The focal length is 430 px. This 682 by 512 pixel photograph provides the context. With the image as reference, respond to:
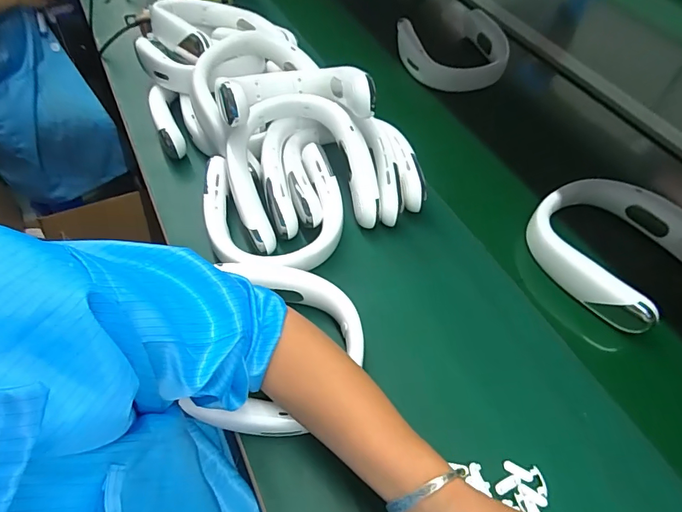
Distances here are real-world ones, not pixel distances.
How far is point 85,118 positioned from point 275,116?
698mm

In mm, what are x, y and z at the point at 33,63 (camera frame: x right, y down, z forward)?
(-725, -450, 1013)

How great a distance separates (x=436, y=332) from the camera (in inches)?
24.22

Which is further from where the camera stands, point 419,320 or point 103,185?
point 103,185

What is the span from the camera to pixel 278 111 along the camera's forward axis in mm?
614

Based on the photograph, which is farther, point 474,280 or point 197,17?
point 197,17

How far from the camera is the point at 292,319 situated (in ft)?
1.26

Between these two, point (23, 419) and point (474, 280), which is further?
point (474, 280)

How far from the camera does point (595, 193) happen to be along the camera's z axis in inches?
25.85

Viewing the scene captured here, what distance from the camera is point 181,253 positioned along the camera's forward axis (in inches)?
12.66

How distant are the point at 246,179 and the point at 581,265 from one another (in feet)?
1.45

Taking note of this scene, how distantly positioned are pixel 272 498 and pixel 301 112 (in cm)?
49.2

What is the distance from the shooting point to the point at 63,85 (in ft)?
3.46

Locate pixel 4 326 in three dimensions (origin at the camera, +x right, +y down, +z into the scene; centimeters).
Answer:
(-15.3, 3.2, 18.6)

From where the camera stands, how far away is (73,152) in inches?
43.77

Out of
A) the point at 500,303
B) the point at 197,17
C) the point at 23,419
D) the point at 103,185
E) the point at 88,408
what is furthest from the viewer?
the point at 103,185

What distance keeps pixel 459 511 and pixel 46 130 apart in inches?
47.92

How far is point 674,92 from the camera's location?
4.936 ft

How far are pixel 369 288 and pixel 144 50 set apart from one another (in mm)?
535

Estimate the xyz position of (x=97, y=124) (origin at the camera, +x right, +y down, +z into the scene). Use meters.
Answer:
(-0.604, -0.322, 1.062)

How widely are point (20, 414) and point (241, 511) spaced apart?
1.116ft

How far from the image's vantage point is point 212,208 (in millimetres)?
572

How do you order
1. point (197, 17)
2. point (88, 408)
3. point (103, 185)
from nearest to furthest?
point (88, 408) < point (197, 17) < point (103, 185)
